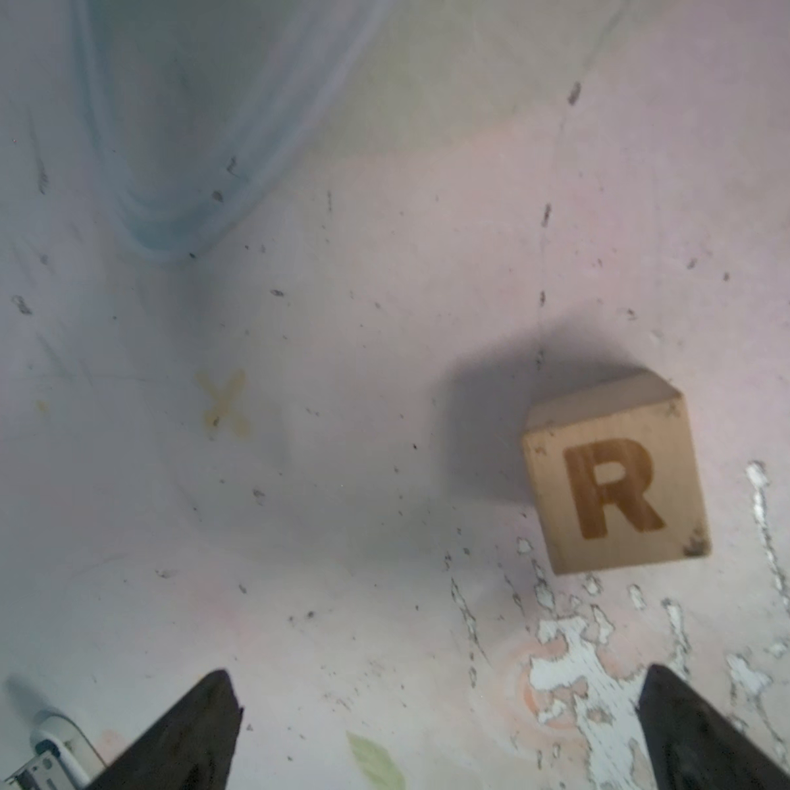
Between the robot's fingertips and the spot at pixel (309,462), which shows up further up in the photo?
The spot at pixel (309,462).
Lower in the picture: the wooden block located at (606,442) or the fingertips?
The fingertips.
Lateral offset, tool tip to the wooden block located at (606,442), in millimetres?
31 millimetres to the right.
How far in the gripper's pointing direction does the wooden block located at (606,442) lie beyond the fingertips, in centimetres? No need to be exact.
1 centimetre.
